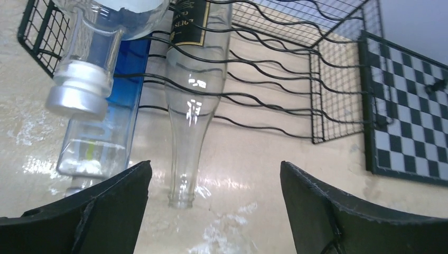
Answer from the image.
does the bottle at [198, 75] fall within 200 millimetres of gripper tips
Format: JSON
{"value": true}
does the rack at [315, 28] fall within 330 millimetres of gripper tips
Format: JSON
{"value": false}
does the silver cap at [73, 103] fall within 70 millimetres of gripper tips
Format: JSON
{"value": false}
